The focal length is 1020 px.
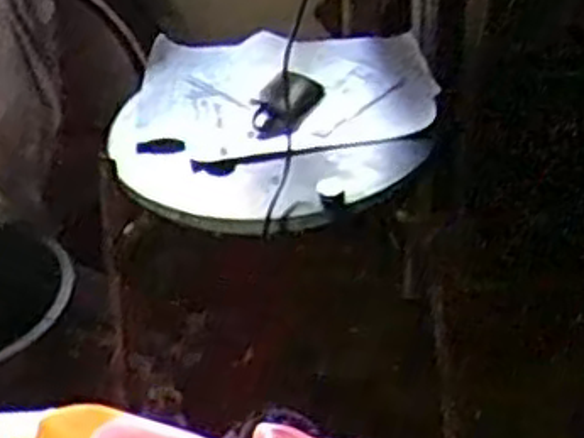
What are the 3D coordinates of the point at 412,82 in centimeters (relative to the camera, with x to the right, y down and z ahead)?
(13.7, -15.8, 119.5)

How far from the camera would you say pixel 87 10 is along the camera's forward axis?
146.0 cm

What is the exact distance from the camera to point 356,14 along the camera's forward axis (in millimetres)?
1785

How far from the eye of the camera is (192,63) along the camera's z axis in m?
1.275

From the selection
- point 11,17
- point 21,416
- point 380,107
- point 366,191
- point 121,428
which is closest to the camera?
point 121,428

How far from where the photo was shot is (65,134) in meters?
1.627

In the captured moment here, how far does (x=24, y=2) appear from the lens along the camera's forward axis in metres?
1.454

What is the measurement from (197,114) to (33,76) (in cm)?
45.4

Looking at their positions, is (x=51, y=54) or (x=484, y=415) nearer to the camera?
(x=484, y=415)

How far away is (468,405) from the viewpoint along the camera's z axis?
1266mm

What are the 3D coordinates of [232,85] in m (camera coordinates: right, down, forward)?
(-0.071, -0.161, 1.225)

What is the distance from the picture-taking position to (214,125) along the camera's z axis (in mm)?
1177

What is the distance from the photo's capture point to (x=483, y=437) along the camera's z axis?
129.3 cm

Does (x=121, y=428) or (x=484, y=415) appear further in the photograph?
(x=484, y=415)

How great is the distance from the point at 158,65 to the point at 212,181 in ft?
0.794

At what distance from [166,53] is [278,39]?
0.141 m

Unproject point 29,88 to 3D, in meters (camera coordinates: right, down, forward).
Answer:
(-0.406, -0.202, 1.547)

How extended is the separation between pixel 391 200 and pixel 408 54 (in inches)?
9.91

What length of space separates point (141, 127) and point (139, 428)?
70.2cm

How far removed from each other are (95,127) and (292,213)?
67.0 centimetres

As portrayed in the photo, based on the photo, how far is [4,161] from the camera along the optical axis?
1.447m

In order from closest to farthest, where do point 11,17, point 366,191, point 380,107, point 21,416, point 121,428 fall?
point 121,428
point 21,416
point 366,191
point 380,107
point 11,17
